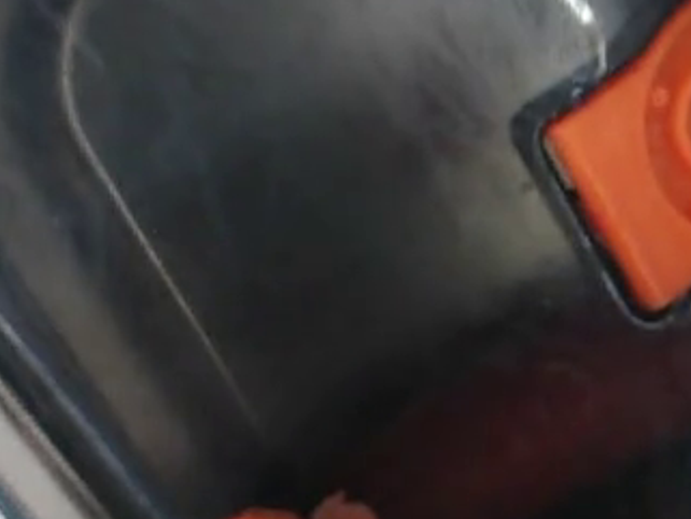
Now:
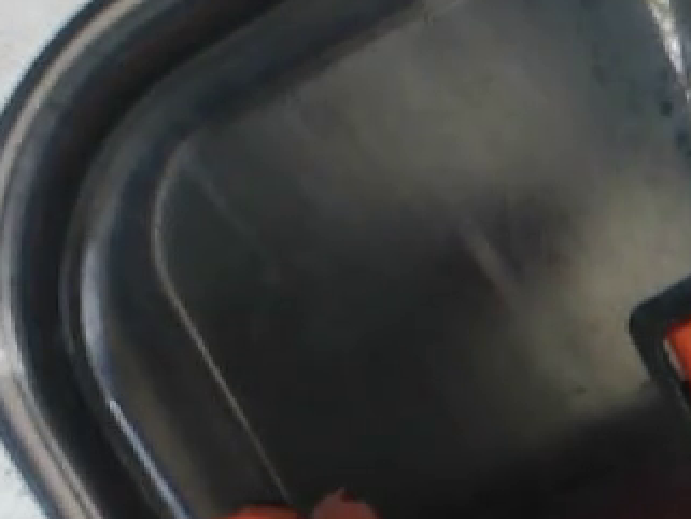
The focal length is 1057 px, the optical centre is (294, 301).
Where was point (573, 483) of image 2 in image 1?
[499, 328]
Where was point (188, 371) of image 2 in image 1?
[102, 224]
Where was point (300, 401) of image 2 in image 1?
[218, 253]
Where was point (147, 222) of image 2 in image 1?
[51, 69]
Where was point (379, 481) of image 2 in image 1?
[303, 332]
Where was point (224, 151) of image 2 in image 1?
out of view
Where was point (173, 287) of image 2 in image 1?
[82, 137]
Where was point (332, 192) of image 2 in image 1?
[242, 33]
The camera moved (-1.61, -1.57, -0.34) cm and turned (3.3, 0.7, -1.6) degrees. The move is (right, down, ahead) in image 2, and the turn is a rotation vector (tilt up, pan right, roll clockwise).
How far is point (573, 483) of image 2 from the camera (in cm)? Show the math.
Same point in image 1: (499, 328)
Lens distortion: small
Corrected for the turn = (499, 328) rotated by (-3.3, -0.7, 1.6) degrees = (485, 394)
Parallax in y = 394 - 483 = -89 px
Pixels from centre = 394 - 301 = 93 px
Depth = (focal length * move down - pixels from centre * move ahead) / parallax = (1057 * (-1.57) - 93 * (-0.34)) / (-89) = (-1659.49 - (-31.62)) / (-89) = -1627.87 / (-89) = 18.3 cm
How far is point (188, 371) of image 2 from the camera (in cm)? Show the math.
Same point in image 1: (102, 224)
Lens distortion: small
Corrected for the turn = (102, 224) rotated by (-3.3, -0.7, 1.6) degrees = (91, 279)
Parallax in x = 91 - 188 = -97 px
Pixels from centre = 91 - 294 = -203 px
Depth = (focal length * move right - pixels from centre * move ahead) / parallax = (1057 * (-1.61) - (-203) * (-0.34)) / (-97) = (-1701.77 - 69.02) / (-97) = -1770.79 / (-97) = 18.3 cm
